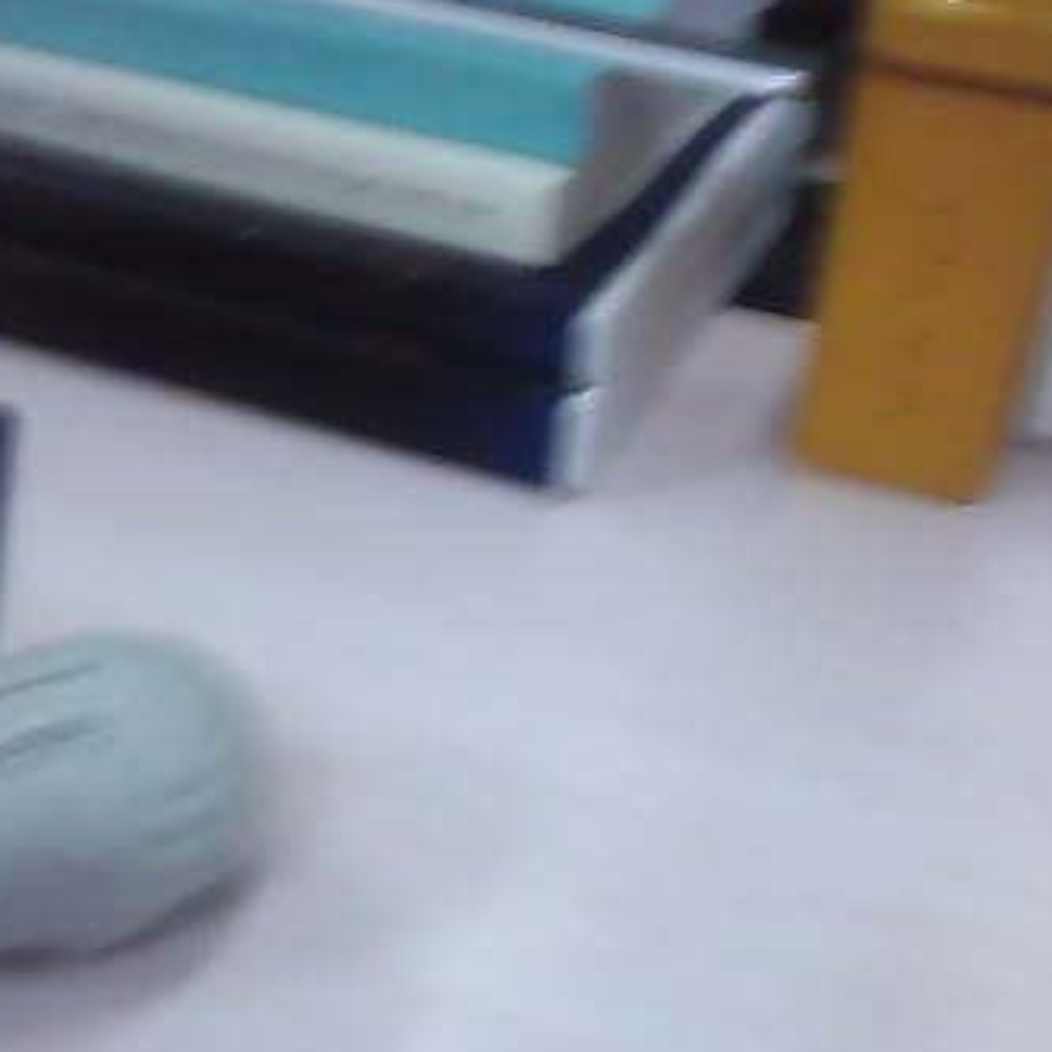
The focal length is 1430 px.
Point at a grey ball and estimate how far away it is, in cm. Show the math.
Location: (55, 791)
Edge pixels: (41, 645), (60, 954)
Span in pixels = √((60 - 41)² + (954 - 645)²) = 310 px
Physical span ≈ 5.6 cm
Depth = focal length · physical span / span in pixels = 1430 · 5.6 / 310 = 25.8 cm
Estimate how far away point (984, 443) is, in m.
0.399
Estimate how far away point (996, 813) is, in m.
0.320
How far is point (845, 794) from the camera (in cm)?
32.1
